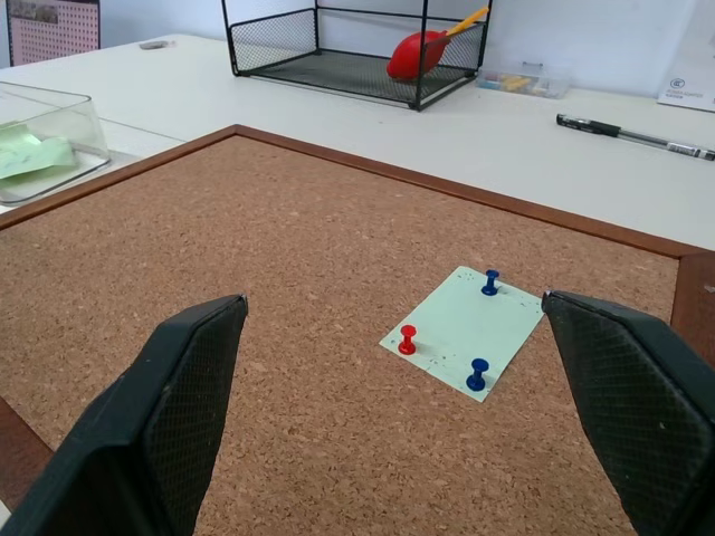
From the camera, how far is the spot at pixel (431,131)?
44 centimeters
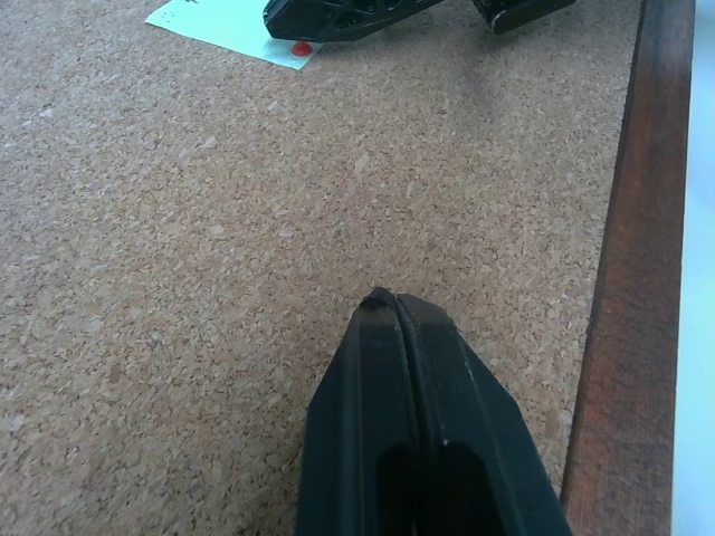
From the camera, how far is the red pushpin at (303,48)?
16 centimeters
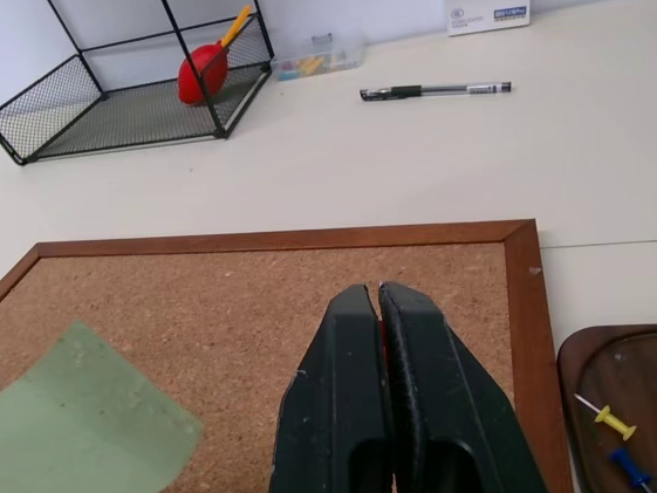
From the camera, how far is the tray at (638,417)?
18 centimeters
